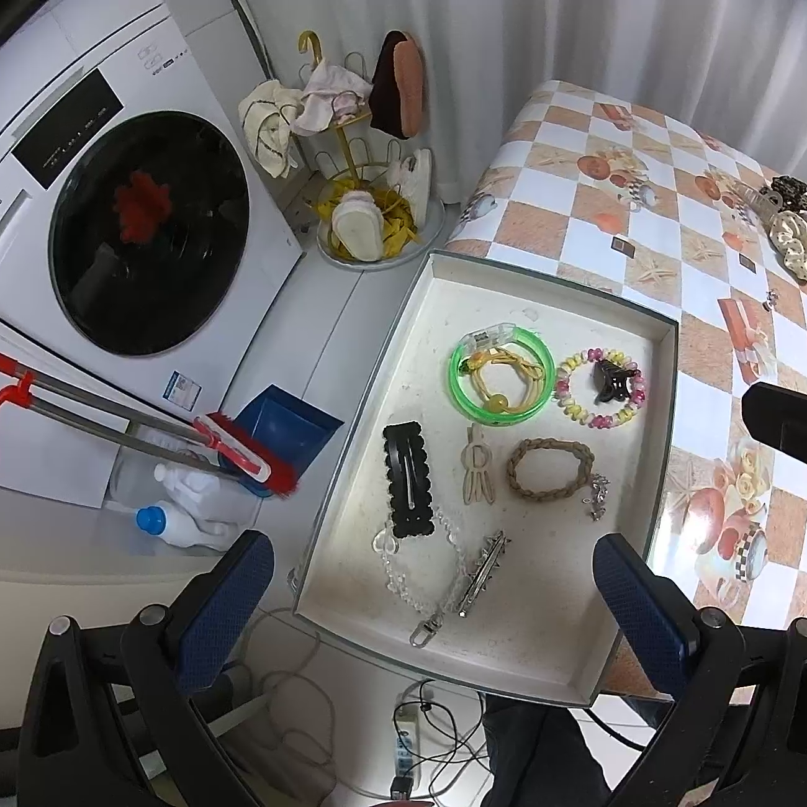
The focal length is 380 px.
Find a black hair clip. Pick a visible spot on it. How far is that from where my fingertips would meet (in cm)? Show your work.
Where the fingertips would meet: at (430, 523), depth ≈ 13.1 cm
Black hair clip: at (407, 480), depth ≈ 26.2 cm
Forward = object depth - fingertip depth = 26.2 - 13.1 = 13.1 cm
Right of the fingertips ≈ -1.6 cm
Down from the fingertips ≈ 0.4 cm
Total distance = sqrt(forward^2 + right^2 + down^2) = sqrt(13.1^2 + (-1.6)^2 + 0.4^2) = 13.2 cm
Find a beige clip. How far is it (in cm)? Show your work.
Pixel: (477, 473)
Edge pixels: (475, 424), (479, 500)
Size in the image = sqrt((479 - 475)^2 + (500 - 424)^2) = 76 px
Real size ≈ 5.4 cm
Depth = focal length * real size / size in the image = 380 * 5.4 / 76 = 27.0 cm
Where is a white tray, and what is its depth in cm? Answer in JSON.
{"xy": [670, 385], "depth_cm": 24.2}
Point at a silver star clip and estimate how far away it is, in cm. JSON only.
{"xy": [482, 573], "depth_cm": 24.4}
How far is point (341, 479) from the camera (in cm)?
25.1
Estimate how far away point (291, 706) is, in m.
0.712
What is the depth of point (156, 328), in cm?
60.8
